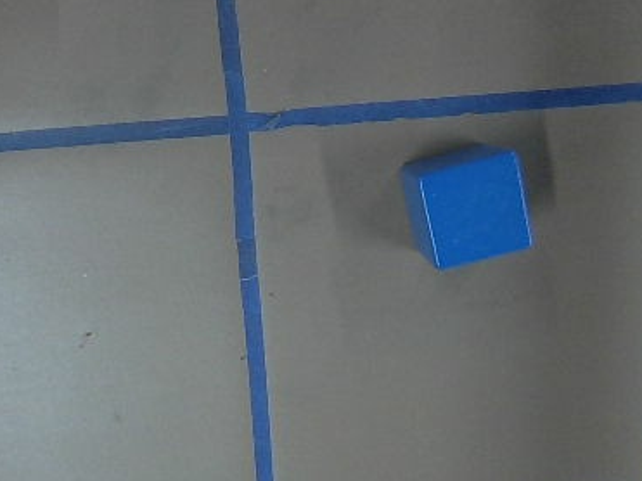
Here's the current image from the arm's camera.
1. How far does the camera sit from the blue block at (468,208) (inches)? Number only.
15.7
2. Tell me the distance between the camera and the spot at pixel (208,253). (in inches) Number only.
17.4
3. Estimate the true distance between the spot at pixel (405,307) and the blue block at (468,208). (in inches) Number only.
3.3
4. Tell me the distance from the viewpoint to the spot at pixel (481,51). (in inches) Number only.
17.2
